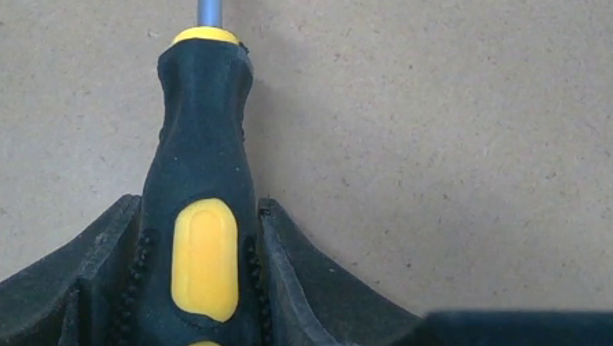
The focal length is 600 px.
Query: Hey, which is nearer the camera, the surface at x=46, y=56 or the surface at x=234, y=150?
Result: The surface at x=234, y=150.
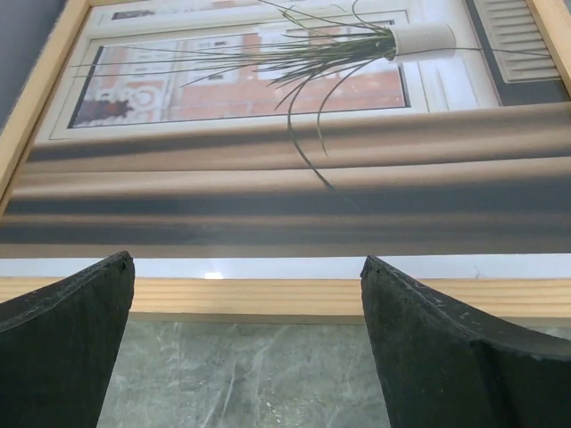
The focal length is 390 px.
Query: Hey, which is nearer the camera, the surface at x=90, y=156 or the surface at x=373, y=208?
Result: The surface at x=373, y=208.
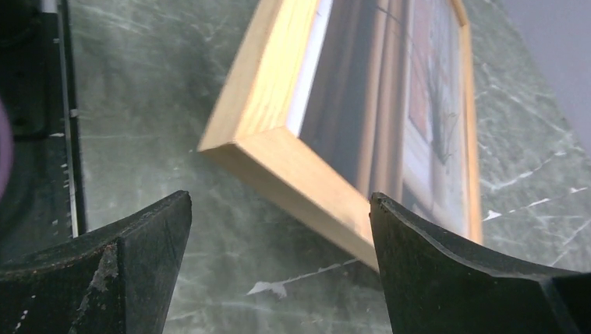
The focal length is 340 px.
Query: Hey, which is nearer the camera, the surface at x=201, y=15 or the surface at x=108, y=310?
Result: The surface at x=108, y=310.
